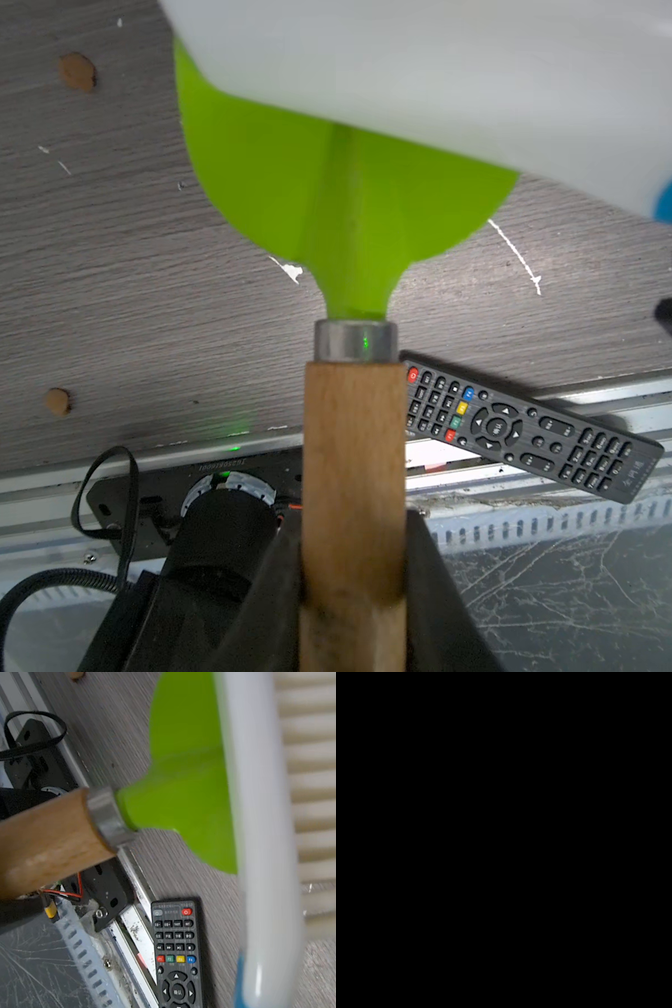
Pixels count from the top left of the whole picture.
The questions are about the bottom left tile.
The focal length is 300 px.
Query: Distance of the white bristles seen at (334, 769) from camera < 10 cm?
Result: Yes
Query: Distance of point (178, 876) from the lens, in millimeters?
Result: Roughly 248 mm
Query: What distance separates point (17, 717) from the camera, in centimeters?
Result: Roughly 35.3 cm
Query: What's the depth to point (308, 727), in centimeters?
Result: Roughly 5.8 cm
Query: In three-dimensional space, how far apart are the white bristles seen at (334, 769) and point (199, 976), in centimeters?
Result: Roughly 20.5 cm
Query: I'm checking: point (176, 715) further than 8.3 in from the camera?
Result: No
